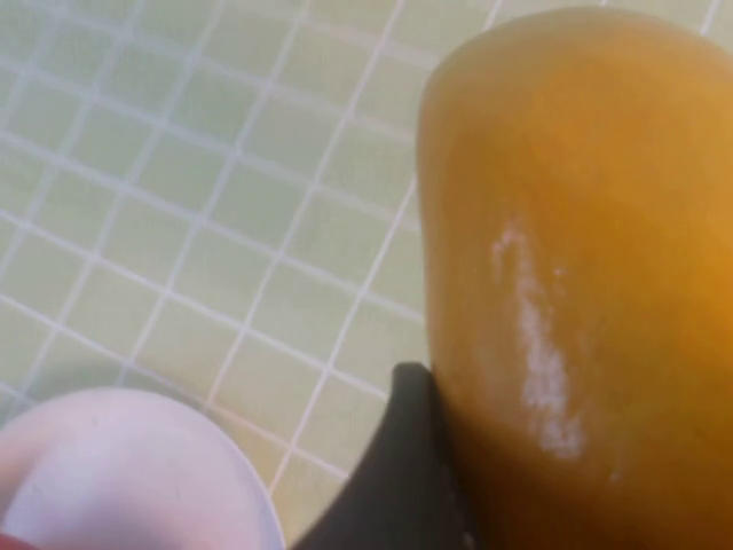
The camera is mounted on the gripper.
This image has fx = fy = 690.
Query: Measure how much further back the spot at pixel (71, 57) is relative to the spot at pixel (143, 440).
Result: Around 3.1 inches, I think.
Query: What depth would a depth sensor at the camera report for the spot at pixel (118, 384)?
Result: Close to 14.7 inches.
Query: Please give distance of the spot at pixel (94, 503) from the spot at pixel (100, 169).
Result: That's roughly 7.4 inches.
Query: From the camera, how far is the spot at pixel (189, 272)?
Result: 15.0 inches, roughly.
Query: Is the spot at pixel (139, 474) more distant from the camera than 20 inches? True or false?
Result: false
Query: I need to know: is the spot at pixel (94, 503) nearer the camera than the spot at pixel (100, 169) is? True or false?
Result: true
